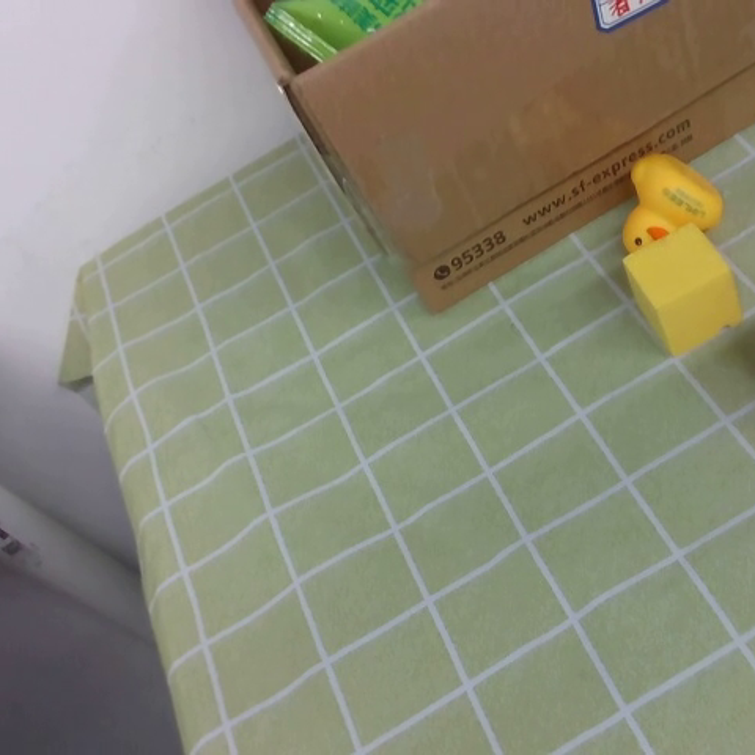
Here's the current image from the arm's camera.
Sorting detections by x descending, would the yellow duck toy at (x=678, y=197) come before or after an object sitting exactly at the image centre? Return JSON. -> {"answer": "before"}
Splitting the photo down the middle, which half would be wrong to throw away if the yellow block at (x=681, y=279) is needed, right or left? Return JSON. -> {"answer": "right"}
